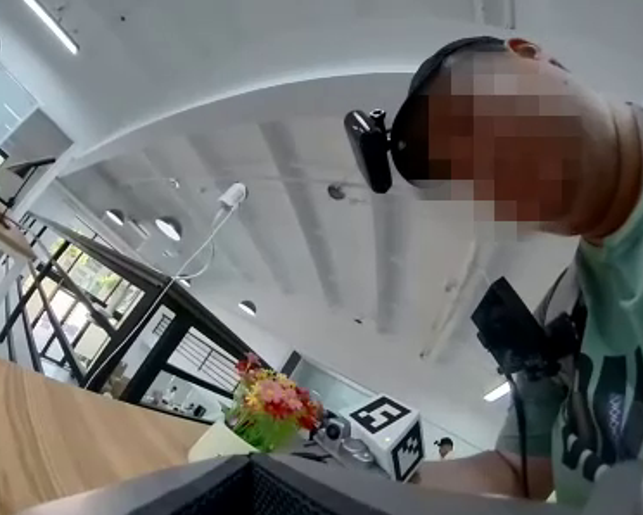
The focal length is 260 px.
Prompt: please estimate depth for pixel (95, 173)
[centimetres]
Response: Maybe 556.0 centimetres.

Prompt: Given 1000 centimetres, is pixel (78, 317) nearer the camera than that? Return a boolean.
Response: True

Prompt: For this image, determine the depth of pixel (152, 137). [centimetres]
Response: It's roughly 209.6 centimetres from the lens.

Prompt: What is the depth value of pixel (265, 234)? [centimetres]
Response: That's 583.5 centimetres.

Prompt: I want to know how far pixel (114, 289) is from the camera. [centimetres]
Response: Depth: 686.9 centimetres.

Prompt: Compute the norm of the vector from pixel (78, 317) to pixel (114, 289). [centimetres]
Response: Around 155.2 centimetres, point to point.

